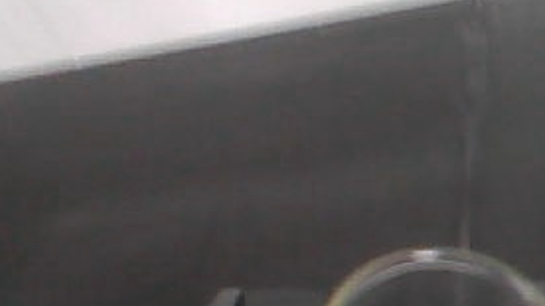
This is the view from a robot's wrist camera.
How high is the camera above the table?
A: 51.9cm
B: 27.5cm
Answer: B
